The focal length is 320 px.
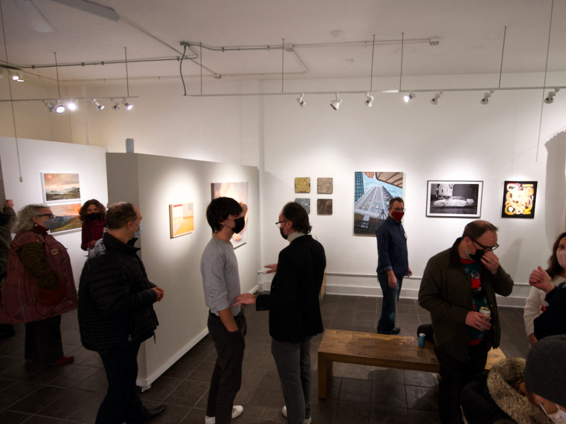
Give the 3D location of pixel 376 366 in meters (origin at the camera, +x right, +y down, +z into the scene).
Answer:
(1.10, 1.81, 3.74)

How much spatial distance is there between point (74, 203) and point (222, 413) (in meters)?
5.30

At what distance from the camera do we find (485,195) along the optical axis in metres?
5.59

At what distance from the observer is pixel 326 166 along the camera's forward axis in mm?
6090

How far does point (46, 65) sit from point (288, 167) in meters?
4.44

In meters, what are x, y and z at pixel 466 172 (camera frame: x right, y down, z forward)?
(3.24, -0.69, 5.62)

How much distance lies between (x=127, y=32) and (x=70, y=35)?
774 millimetres

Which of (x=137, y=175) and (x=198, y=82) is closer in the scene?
(x=137, y=175)

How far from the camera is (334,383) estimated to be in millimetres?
3436

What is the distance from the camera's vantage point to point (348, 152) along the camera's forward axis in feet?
19.7

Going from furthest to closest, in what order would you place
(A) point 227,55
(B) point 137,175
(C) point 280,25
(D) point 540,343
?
(A) point 227,55
(C) point 280,25
(B) point 137,175
(D) point 540,343

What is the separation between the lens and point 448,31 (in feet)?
12.6

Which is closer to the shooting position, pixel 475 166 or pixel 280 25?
pixel 280 25

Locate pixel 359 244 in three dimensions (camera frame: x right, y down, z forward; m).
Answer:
(1.46, 0.63, 6.12)

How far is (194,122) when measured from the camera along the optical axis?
650cm

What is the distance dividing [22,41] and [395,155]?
589 cm

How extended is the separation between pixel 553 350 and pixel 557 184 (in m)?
5.74

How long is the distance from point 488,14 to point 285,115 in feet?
11.5

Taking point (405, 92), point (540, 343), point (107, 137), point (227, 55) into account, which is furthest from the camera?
point (107, 137)

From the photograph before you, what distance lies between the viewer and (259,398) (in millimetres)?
3192

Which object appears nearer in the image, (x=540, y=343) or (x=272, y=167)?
(x=540, y=343)

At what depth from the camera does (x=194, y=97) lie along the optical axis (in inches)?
256

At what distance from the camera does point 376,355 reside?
304 cm
